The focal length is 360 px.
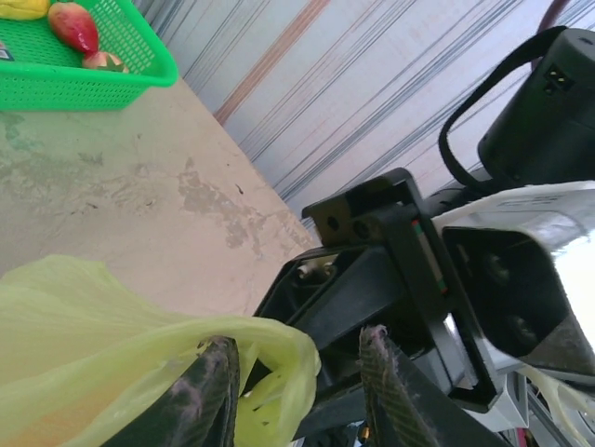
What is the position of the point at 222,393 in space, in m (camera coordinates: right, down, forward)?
(-0.015, 0.036, 0.076)

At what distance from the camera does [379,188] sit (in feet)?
0.450

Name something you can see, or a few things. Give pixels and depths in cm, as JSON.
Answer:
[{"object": "basket", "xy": [84, 88], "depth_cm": 43.5}, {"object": "fake fruits", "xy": [74, 26], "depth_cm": 51.3}, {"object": "counter", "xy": [121, 196], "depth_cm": 46.1}]

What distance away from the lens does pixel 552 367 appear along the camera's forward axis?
0.086 meters

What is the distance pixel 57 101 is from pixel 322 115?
450 millimetres

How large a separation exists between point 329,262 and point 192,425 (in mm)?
100

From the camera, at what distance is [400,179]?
135 mm

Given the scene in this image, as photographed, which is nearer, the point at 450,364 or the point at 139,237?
the point at 450,364

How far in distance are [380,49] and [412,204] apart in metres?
0.598

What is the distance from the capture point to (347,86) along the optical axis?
0.683 meters

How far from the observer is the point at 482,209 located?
111mm

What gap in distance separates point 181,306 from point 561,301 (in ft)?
1.352

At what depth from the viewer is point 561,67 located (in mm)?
135

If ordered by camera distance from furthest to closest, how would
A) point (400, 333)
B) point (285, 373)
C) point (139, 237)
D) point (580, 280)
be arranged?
point (139, 237) > point (400, 333) > point (285, 373) > point (580, 280)

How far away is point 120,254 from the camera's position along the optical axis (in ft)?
1.357

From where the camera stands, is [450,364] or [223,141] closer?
[450,364]

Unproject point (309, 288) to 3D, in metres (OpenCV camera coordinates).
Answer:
(0.007, 0.029, 0.160)

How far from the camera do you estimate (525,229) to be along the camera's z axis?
8.1cm
